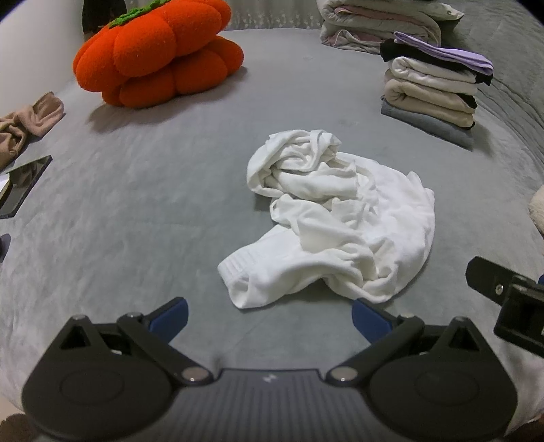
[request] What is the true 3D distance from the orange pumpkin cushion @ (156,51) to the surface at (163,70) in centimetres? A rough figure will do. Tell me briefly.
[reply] Straight line: 8 cm.
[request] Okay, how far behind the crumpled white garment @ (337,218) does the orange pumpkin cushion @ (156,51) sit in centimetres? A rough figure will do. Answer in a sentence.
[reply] The orange pumpkin cushion @ (156,51) sits 10 cm further back.
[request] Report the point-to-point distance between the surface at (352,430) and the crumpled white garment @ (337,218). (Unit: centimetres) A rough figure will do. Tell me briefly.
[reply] About 20 cm.
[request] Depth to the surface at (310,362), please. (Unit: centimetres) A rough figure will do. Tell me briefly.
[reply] Maybe 19 cm.
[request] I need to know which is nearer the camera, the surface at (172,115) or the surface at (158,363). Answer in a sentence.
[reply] I'd say the surface at (158,363).
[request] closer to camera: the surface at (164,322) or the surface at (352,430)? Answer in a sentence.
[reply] The surface at (352,430) is closer to the camera.
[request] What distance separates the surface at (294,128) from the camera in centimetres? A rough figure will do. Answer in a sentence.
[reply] The camera is 38 cm from the surface at (294,128).
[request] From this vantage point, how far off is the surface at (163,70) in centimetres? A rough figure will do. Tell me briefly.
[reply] Looks like 41 cm.
